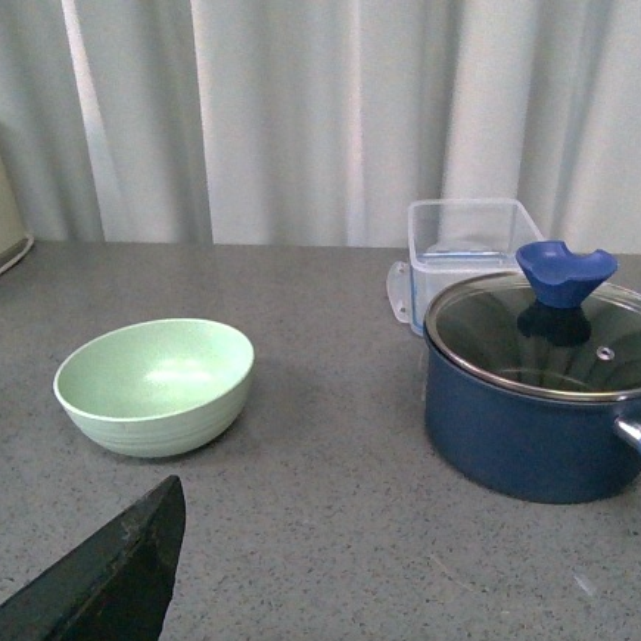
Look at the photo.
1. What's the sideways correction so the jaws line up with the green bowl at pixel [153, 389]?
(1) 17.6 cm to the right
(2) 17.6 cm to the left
2
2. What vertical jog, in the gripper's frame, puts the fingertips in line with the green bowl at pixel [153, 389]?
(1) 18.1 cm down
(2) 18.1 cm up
1
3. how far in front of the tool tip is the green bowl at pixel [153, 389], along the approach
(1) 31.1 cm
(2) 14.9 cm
1
